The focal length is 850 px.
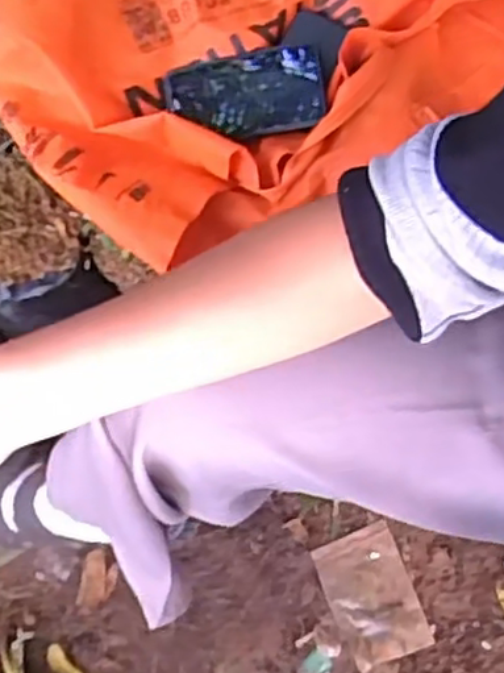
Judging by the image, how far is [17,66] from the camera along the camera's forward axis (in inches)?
29.53

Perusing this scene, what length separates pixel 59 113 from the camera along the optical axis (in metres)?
0.754

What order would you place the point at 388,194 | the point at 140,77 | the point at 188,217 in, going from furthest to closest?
1. the point at 140,77
2. the point at 188,217
3. the point at 388,194

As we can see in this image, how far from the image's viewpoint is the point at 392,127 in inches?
27.83

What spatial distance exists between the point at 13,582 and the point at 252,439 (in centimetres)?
49.5

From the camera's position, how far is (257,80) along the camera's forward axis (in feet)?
2.484

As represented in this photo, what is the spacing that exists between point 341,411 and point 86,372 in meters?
0.139

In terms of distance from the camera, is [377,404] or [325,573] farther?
[325,573]

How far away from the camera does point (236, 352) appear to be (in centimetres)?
43.2

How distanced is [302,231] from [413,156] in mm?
68

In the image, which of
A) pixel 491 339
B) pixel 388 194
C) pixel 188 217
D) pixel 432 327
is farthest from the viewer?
pixel 188 217

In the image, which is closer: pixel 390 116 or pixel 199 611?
pixel 390 116

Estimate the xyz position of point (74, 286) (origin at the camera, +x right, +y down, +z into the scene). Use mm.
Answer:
(-160, -47, 793)

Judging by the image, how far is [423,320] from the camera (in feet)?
1.407

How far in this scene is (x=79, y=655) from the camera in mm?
837

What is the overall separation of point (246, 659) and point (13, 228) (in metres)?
0.443

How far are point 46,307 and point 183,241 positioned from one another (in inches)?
7.29

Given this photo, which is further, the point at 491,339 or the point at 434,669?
the point at 434,669

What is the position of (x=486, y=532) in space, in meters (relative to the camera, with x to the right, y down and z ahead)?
(0.156, 0.129, 0.568)

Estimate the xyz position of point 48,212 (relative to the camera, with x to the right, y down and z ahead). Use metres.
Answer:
(-0.186, -0.115, 0.800)

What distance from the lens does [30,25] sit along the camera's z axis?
2.428ft

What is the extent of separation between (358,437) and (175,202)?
314 mm

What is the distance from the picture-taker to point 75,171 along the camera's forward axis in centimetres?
73.0
